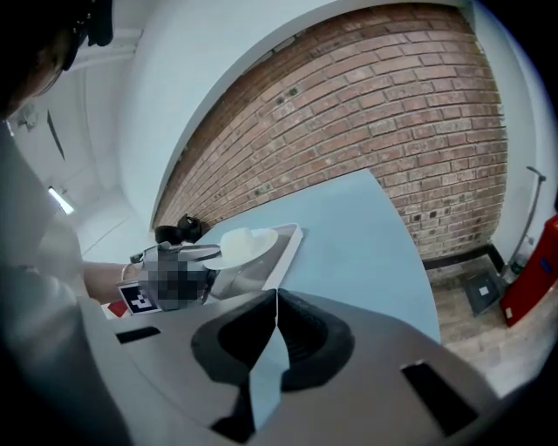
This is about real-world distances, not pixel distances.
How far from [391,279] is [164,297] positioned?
31.6 cm

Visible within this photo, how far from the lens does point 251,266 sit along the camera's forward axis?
0.274 metres

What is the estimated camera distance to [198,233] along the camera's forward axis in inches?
45.31

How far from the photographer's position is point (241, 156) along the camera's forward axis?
28.40 inches

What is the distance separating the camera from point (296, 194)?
65.3cm

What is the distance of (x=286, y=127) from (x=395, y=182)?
1.865ft

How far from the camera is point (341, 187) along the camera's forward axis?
45.0 centimetres

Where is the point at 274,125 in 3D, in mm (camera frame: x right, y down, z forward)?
(-22, -481, 558)

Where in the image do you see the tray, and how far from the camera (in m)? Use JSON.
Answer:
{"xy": [287, 248], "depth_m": 0.252}

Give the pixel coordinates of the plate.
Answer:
(248, 245)

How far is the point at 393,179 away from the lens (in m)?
0.469

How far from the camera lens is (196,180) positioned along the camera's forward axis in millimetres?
1004

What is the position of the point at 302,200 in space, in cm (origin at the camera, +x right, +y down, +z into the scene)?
(10.0, -9.6, 53.4)

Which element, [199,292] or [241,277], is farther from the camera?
[241,277]

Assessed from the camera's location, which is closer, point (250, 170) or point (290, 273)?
point (290, 273)

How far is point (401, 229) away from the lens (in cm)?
17.6

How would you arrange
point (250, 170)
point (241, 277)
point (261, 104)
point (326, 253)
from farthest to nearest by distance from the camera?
point (250, 170)
point (261, 104)
point (241, 277)
point (326, 253)

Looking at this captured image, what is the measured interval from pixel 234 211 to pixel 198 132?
641 millimetres

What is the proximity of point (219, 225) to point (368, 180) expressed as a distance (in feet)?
3.480
